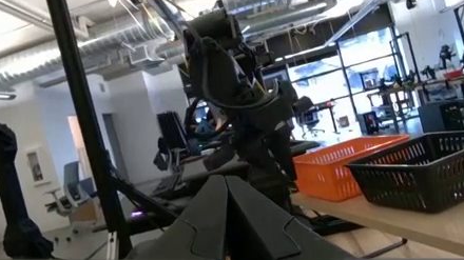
Q1. Which side of the black basket at (428, 173) would you tap to send it away from the middle of the picture, left or right?
A1. Left

Q2. Would the black basket at (428, 173) survive a crop that discards the right half of the image?
A2. No

Q3. Suppose another picture is butted against this photo's right edge. Is the orange basket at (326, 181) nearer that shared border than the opposite edge?
A3. Yes

